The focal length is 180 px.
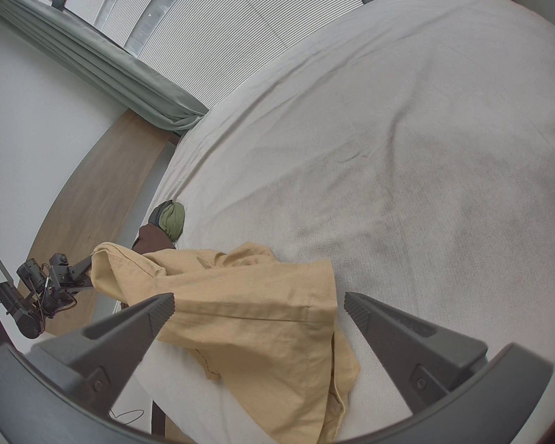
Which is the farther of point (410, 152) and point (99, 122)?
point (99, 122)

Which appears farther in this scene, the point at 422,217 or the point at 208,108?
the point at 208,108

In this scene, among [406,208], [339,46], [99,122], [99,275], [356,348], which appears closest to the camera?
[356,348]

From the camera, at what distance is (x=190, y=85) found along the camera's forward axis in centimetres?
95.7

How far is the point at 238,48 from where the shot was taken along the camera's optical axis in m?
0.79

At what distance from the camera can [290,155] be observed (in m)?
0.33

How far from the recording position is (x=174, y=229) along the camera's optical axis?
48.7 centimetres

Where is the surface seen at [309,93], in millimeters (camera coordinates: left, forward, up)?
(-84, 382, 310)

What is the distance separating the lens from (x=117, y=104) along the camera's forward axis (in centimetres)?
85.0

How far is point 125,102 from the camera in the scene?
823 millimetres

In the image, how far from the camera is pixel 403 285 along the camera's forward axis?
0.15 m

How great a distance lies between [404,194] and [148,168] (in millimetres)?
1290

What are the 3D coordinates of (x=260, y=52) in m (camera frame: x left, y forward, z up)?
(0.079, 0.829, 1.017)

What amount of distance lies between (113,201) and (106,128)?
0.54 m

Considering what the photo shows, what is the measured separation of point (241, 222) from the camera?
1.102 feet

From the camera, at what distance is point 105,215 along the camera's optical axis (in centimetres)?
71.8

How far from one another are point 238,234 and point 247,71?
1150 mm

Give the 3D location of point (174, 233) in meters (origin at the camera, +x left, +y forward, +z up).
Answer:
(0.299, 0.487, -0.039)

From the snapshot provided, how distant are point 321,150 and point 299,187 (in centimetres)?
7.4

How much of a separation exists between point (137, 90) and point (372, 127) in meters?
1.39

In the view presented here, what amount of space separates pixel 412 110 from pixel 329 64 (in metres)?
0.34

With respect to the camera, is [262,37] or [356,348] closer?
[356,348]

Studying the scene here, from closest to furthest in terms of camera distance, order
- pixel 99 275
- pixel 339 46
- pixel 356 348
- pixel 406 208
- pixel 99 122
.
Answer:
pixel 356 348 < pixel 406 208 < pixel 99 275 < pixel 339 46 < pixel 99 122
